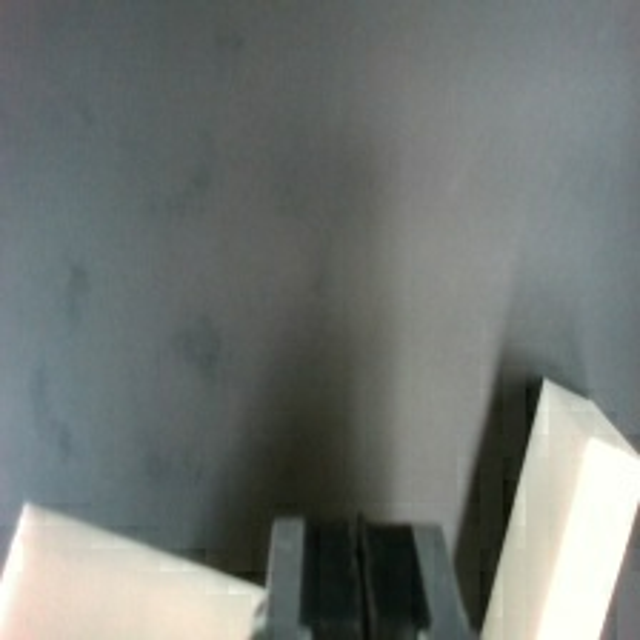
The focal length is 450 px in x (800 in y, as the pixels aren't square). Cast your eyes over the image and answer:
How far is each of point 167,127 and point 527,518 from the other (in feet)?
0.488

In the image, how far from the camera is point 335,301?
0.526 feet

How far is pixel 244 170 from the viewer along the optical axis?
0.498ft

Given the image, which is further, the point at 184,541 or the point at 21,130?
the point at 184,541

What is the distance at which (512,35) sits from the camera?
0.489 feet

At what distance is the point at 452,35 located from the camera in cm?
14.8

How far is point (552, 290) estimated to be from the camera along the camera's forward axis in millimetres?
163

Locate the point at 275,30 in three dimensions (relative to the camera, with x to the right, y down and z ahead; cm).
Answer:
(-1.6, -5.2, 14.5)

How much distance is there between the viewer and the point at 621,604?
0.609 feet

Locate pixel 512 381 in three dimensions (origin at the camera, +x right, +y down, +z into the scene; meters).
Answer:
(0.070, 0.014, 0.168)

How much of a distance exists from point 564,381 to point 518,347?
20mm

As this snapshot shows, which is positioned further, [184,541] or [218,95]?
[184,541]

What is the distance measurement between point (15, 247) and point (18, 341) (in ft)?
0.062

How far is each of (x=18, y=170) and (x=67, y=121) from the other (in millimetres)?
19

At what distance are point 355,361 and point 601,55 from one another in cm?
10.1

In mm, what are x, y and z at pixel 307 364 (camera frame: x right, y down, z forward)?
(-6, 10, 164)

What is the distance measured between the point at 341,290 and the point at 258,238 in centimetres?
3.1

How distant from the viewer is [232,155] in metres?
0.151

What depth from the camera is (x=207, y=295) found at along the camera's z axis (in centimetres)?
15.8

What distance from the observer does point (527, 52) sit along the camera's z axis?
150mm
